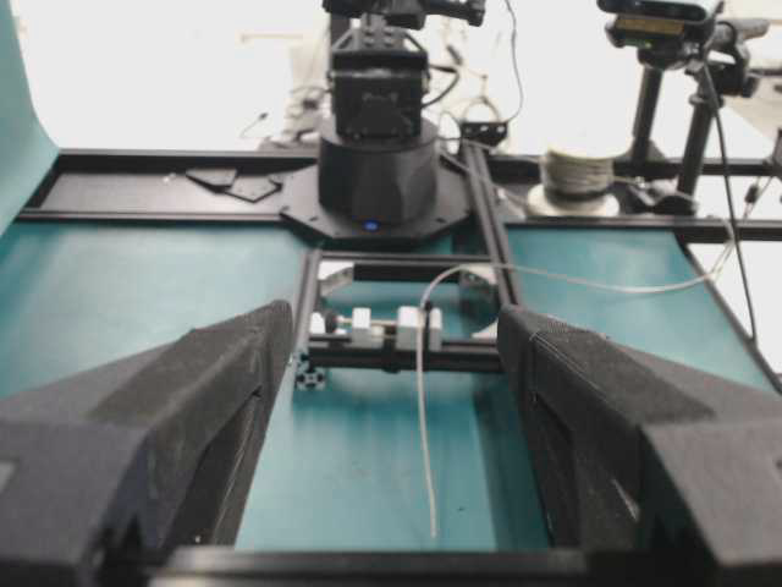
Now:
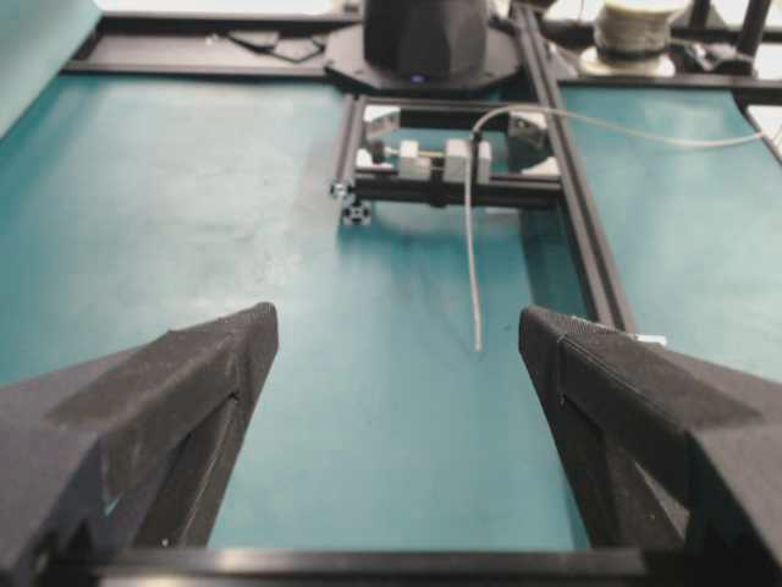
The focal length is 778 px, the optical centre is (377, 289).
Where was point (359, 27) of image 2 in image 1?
[315, 169]
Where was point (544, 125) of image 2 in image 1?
[493, 280]
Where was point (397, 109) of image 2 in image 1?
[351, 264]
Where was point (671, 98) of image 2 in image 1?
[615, 239]
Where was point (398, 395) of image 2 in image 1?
out of view
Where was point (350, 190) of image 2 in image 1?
[303, 358]
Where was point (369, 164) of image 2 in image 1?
[322, 332]
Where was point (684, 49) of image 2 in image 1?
[627, 186]
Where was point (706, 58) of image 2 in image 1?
[649, 193]
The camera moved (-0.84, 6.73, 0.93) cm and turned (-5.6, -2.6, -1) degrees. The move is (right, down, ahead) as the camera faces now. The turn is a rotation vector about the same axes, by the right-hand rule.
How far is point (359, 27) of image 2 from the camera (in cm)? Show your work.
In image 1: (315, 169)
Lens distortion: small
Corrected for the turn = (315, 169) rotated by (5.6, 2.6, 1) degrees = (352, 89)
Disparity in y = 89 - 27 = 62 px
Pixels from centre = 89 - 289 = -200 px
Depth = (focal length * move down - pixels from centre * move ahead) / disparity = (778 * 6.73 - (-200) * 0.93) / 62 = (5235.94 - (-186)) / 62 = 5421.94 / 62 = 87.5 cm
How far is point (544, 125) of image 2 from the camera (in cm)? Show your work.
In image 1: (493, 280)
Lens distortion: small
Corrected for the turn = (493, 280) rotated by (5.6, 2.6, 1) degrees = (531, 206)
Disparity in y = 206 - 125 = 81 px
Pixels from centre = 206 - 289 = -83 px
Depth = (focal length * move down - pixels from centre * move ahead) / disparity = (778 * 6.73 - (-83) * 0.93) / 81 = (5235.94 - (-77.19)) / 81 = 5313.13 / 81 = 65.6 cm
